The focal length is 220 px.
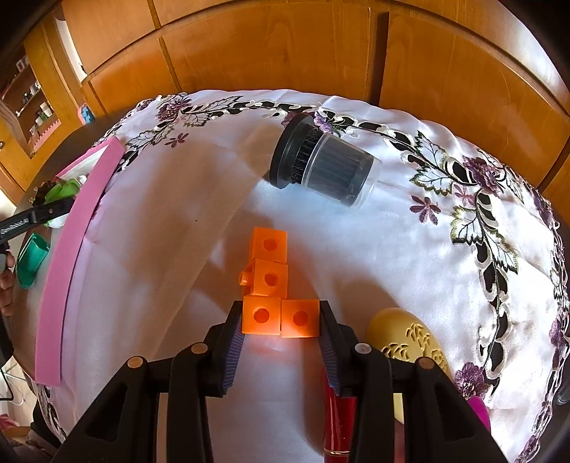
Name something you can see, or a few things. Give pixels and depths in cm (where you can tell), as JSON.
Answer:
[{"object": "black-capped clear cylindrical filter", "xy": [320, 165]}, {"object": "floral embroidered white tablecloth", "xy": [445, 250], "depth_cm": 13.2}]

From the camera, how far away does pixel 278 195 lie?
0.532 feet

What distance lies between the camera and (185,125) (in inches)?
9.01

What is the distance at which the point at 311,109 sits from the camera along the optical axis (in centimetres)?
21.6

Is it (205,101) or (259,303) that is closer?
(259,303)

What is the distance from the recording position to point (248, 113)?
225 millimetres

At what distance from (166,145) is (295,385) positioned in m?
0.26

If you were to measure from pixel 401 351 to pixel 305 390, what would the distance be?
0.06 m

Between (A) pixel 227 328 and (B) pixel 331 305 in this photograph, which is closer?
(A) pixel 227 328

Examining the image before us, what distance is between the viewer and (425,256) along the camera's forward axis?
0.13m

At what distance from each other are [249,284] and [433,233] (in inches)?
5.49

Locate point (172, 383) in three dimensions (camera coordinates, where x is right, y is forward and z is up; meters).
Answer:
(-0.035, 0.056, -0.044)

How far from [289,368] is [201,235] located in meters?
0.11

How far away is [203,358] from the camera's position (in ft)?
0.24

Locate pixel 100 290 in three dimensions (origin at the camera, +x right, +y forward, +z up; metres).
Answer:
(-0.148, 0.134, -0.035)

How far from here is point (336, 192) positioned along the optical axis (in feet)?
0.45

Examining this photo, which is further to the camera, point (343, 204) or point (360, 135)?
point (360, 135)

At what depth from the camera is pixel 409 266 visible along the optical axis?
130mm
